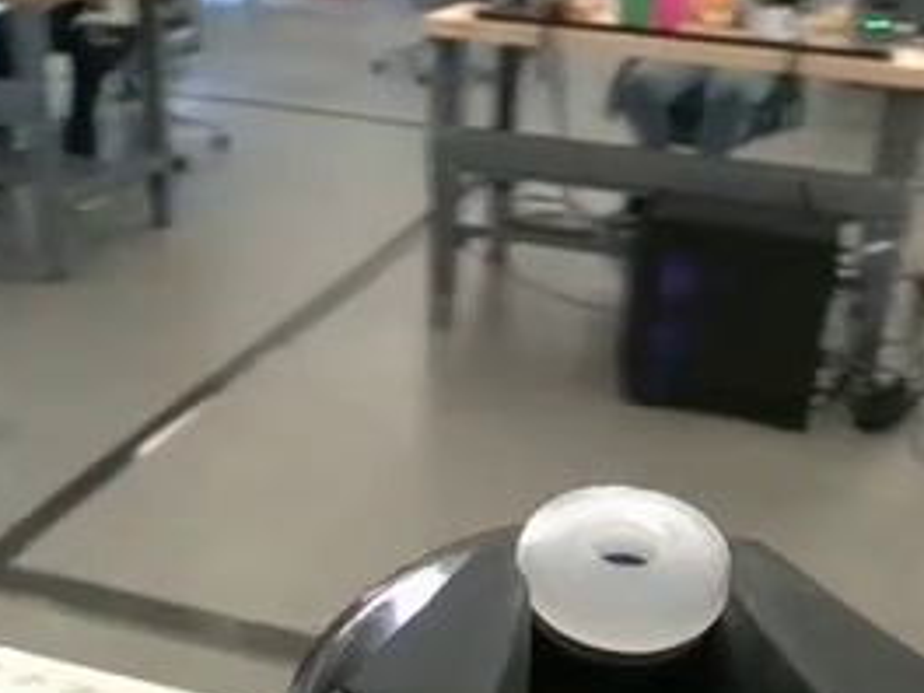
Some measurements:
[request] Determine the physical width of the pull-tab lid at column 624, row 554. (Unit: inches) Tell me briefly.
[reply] Just about 0.7 in.
